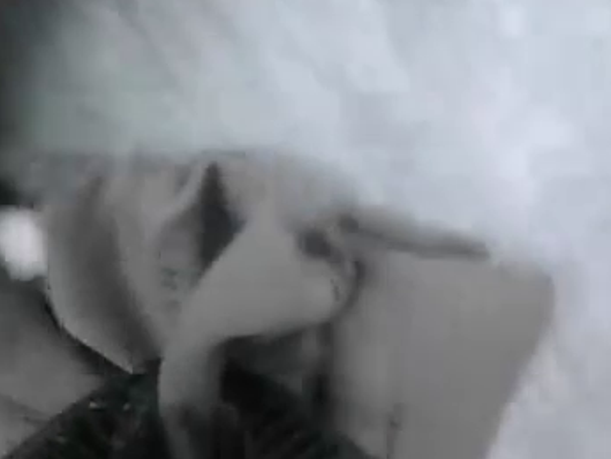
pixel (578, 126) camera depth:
0.12 m
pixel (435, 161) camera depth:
0.12 m
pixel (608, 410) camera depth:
0.14 m
